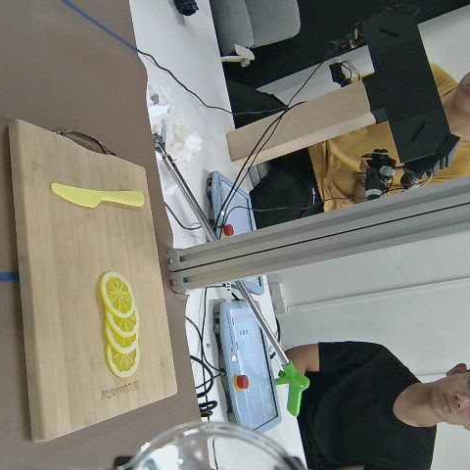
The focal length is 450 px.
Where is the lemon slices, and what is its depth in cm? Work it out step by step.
Position in the image: (118, 323)
Opposite edges: (115, 272), (125, 377)
Apparent size = √((125 - 115)² + (377 - 272)²) = 105 px
Actual size ≈ 12.4 cm
Depth = focal length × actual size / apparent size = 450 × 12.4 / 105 = 53.1 cm
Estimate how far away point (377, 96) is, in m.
1.149
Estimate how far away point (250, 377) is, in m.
1.032
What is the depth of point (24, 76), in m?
0.543
